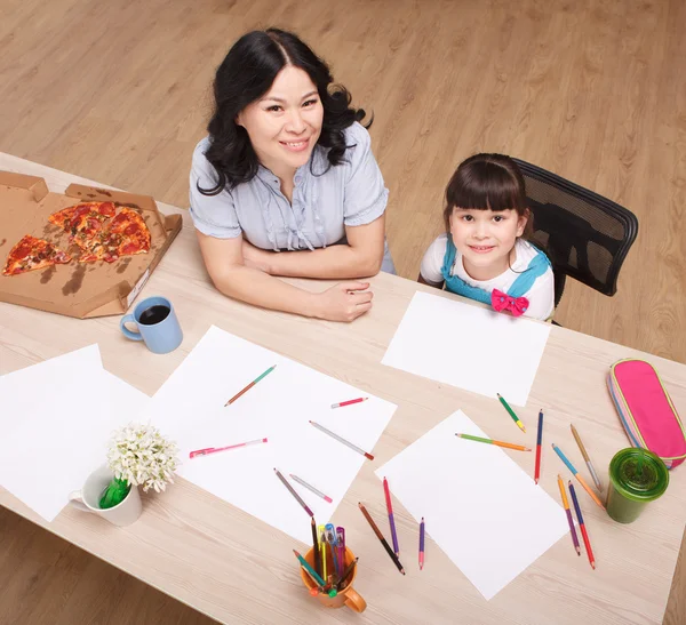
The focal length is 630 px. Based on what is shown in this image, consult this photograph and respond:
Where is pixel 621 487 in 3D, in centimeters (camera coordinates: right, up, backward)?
(47, -30, -108)

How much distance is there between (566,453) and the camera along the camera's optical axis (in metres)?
1.26

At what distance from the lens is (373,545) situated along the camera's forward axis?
116 centimetres

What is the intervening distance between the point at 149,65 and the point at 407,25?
154 centimetres

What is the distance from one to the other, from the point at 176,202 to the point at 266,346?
175 cm

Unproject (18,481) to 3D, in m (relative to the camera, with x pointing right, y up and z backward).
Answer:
(-0.66, -0.34, -1.29)

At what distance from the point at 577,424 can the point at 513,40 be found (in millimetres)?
2987

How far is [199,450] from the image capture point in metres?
1.31

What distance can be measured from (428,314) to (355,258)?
0.24m

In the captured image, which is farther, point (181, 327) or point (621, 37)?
point (621, 37)

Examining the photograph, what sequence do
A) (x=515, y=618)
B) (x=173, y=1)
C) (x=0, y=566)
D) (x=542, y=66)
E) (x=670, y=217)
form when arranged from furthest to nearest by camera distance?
(x=173, y=1) → (x=542, y=66) → (x=670, y=217) → (x=0, y=566) → (x=515, y=618)

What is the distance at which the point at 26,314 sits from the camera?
5.13 feet

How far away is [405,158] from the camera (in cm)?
308

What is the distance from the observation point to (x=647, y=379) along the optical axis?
52.2 inches

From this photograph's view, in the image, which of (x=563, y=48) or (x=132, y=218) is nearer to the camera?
(x=132, y=218)

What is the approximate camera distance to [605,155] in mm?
3004

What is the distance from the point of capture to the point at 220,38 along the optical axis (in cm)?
379

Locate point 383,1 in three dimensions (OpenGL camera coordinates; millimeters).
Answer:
(255, 1957, -3975)

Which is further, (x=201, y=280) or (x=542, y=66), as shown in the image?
(x=542, y=66)

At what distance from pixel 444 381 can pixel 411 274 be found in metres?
1.33

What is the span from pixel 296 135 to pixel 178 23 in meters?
3.00

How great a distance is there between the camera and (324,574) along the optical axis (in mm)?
1054

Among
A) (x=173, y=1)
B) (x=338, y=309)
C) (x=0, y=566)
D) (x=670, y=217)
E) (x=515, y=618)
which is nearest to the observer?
(x=515, y=618)
